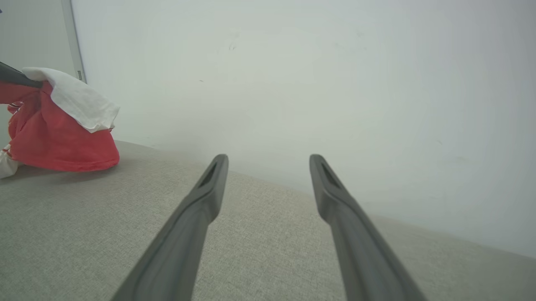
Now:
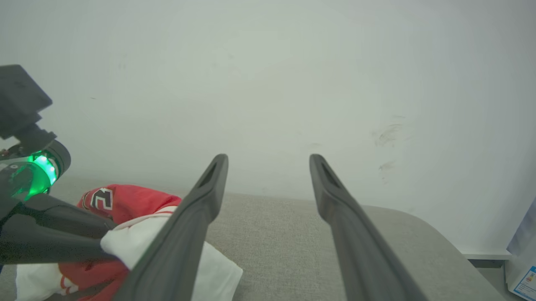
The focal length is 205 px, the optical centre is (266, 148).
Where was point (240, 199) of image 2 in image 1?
hidden
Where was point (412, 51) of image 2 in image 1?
out of view
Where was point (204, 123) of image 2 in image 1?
[310, 114]
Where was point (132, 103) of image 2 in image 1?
[237, 87]
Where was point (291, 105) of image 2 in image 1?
[435, 100]
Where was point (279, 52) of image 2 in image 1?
[432, 26]
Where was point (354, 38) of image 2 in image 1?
out of view
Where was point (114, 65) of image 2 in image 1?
[225, 46]
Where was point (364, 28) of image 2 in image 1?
out of view
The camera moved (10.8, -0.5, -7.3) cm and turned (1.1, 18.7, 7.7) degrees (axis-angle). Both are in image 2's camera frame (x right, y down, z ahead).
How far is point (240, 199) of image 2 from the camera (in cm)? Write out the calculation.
In image 1: hidden, so can't triangulate
Depth ≈ 42.2 cm
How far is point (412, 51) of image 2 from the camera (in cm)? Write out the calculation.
In image 1: out of view, so can't triangulate
Depth ≈ 48.9 cm
